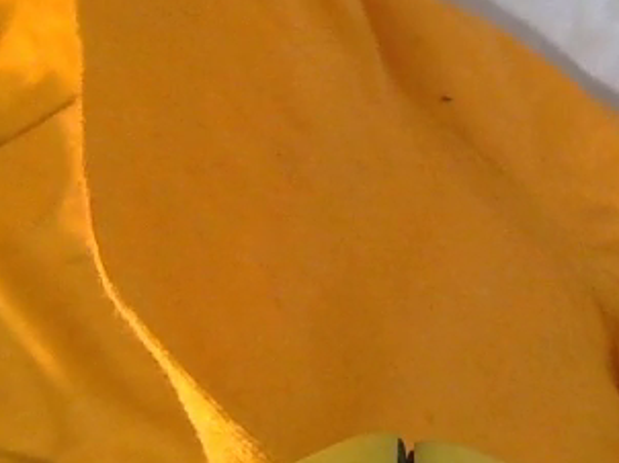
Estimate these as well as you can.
Tell me the distance between the camera and point (556, 150). Measure in inches.

10.5 inches.

What's the depth to point (279, 76)? Measure in inches.

8.9 inches.

For this image, determine the depth of point (538, 193). Measure in inches.

10.5 inches.

What is the distance between the camera and point (54, 269)? Measure in inches.

9.5 inches.

Can you tell how far point (287, 130) is from the camera? Measure in inches.

8.9 inches.

I want to know how far point (472, 33) is from the camera. Measure in inches.

9.8 inches.

the depth at point (25, 1)? Measure in inches.

8.7 inches.

